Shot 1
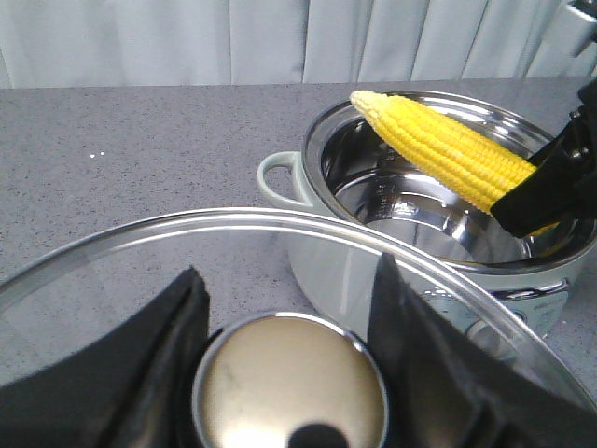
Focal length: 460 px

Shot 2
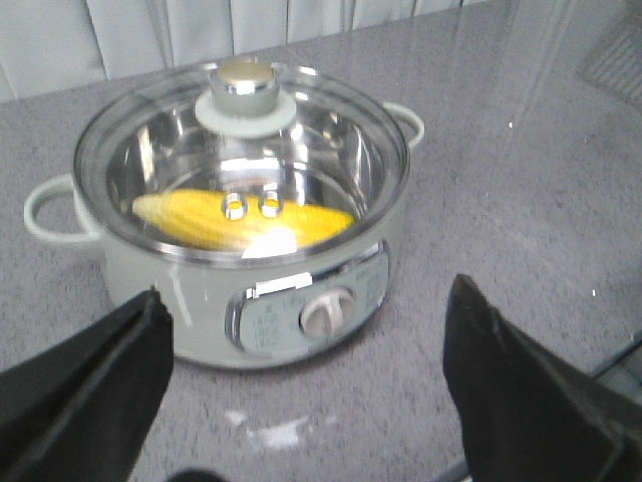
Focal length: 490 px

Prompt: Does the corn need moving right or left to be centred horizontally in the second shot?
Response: right

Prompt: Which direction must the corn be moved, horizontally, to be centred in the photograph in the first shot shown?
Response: left

